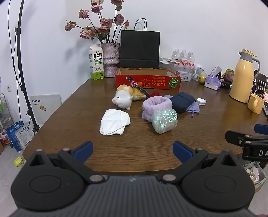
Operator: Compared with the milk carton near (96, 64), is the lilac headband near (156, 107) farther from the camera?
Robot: no
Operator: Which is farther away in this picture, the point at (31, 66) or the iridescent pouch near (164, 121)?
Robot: the point at (31, 66)
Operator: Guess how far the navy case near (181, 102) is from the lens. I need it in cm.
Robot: 40.1 centimeters
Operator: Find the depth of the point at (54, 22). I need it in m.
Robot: 0.673 meters
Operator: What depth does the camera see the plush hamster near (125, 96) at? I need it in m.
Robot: 0.400 meters
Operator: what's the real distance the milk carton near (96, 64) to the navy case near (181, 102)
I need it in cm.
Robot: 57.8 centimeters
